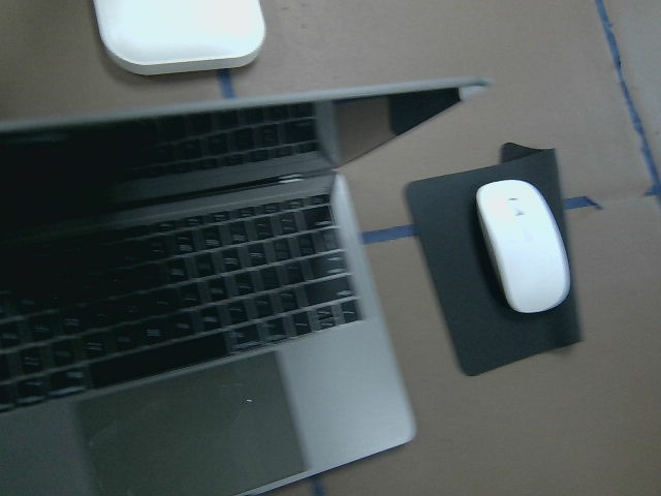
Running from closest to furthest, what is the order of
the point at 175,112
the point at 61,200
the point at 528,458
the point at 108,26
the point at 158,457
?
the point at 175,112
the point at 61,200
the point at 158,457
the point at 108,26
the point at 528,458

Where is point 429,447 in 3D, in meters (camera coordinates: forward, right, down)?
(0.363, 0.074, 0.149)

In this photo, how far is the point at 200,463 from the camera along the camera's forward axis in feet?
1.055

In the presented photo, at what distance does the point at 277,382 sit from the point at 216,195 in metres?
0.143

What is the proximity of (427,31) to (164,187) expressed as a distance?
0.914 ft

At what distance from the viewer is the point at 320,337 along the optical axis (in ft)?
1.169

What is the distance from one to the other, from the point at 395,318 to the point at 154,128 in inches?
10.12

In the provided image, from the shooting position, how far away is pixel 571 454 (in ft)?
1.285

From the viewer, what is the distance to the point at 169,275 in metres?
0.338

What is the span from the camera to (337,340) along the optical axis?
0.359m

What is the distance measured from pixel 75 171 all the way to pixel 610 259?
1.432ft

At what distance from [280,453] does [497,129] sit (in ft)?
1.079

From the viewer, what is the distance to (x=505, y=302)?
40.3 cm

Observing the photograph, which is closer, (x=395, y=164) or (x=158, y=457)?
(x=158, y=457)

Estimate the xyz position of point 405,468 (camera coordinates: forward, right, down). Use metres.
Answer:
(0.356, 0.055, 0.161)

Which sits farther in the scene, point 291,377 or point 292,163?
point 291,377

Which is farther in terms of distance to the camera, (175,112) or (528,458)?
(528,458)

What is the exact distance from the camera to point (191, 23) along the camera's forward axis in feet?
1.186

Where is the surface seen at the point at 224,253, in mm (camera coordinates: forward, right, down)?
(349, -77, 2)

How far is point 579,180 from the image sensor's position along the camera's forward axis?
1.473 feet

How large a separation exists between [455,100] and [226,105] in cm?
10.3

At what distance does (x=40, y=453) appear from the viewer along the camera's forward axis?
0.300m

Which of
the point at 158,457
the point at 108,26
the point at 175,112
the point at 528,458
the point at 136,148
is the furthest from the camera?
the point at 528,458
